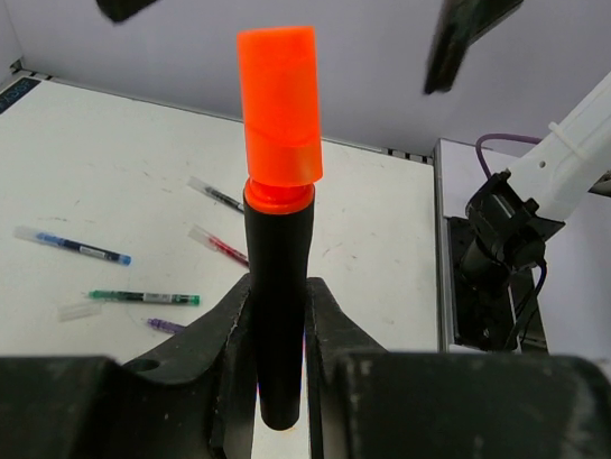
By my estimate, the spot at pixel (x=330, y=24) is 65 cm from the camera.
Ranking the spot at pixel (x=75, y=71) and the spot at pixel (x=100, y=153) by depth, the farther comes out as the spot at pixel (x=75, y=71).
From the viewpoint of this photo, the spot at pixel (x=505, y=152) is 76 cm away.
In this image, the depth of the spot at pixel (x=316, y=97) is roughly 9 cm.
The spot at pixel (x=438, y=154) is at a depth of 73 cm.
